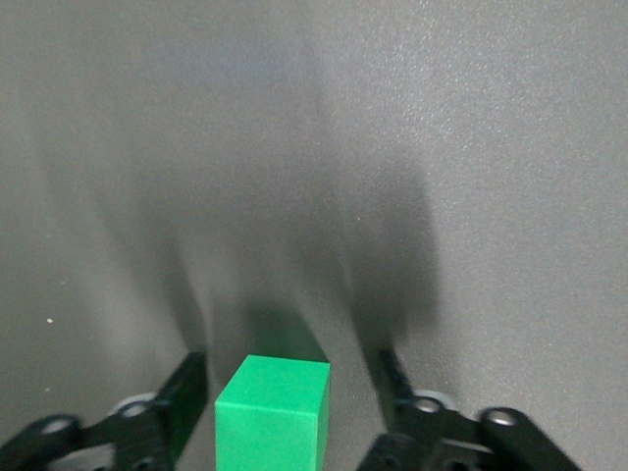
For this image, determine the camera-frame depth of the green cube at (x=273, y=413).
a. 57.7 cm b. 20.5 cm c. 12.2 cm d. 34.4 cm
c. 12.2 cm
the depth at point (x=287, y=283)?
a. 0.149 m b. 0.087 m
a. 0.149 m
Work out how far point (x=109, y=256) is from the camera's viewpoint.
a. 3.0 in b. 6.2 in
b. 6.2 in
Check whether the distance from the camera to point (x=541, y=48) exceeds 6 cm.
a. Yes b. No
a. Yes
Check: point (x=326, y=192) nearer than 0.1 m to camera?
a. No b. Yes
a. No
